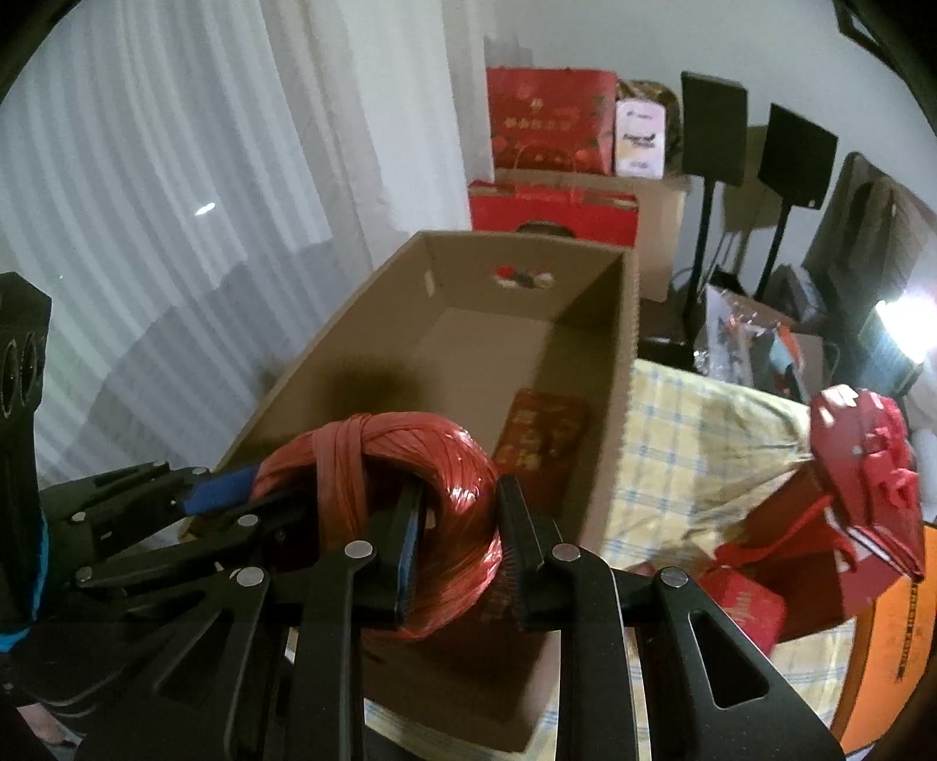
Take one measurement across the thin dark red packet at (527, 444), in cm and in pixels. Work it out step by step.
Physical size ≈ 6.7 cm
Opposite edges: (500, 436), (575, 460)
Size in the image = √((575 - 500)² + (460 - 436)²) = 79 px
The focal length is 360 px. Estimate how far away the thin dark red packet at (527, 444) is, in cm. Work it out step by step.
Distance from the camera = focal length · physical size / size in the image = 360 · 6.7 / 79 = 30.5 cm
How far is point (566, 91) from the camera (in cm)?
43.4
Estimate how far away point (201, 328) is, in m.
0.361
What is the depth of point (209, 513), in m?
0.116
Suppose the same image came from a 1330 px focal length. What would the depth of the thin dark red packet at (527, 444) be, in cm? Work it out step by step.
Distance from the camera = focal length · physical size / size in the image = 1330 · 6.7 / 79 = 112.8 cm
